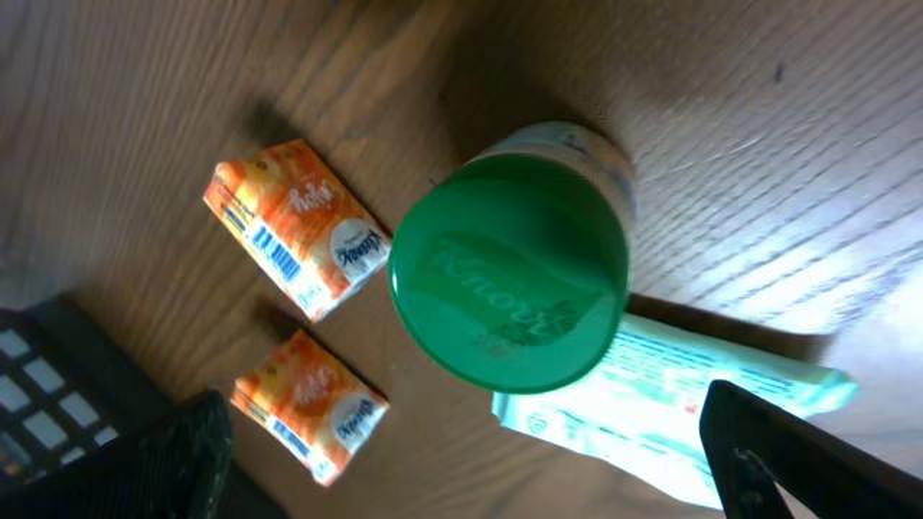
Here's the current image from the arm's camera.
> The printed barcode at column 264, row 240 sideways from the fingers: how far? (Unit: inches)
3.3 in to the left
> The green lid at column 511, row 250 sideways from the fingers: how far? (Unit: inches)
0.5 in to the right
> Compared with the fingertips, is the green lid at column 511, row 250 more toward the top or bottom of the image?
top
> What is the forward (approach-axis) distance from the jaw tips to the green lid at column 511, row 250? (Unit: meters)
~0.037 m
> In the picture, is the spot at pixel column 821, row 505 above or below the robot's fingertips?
below
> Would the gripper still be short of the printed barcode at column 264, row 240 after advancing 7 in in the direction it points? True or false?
false
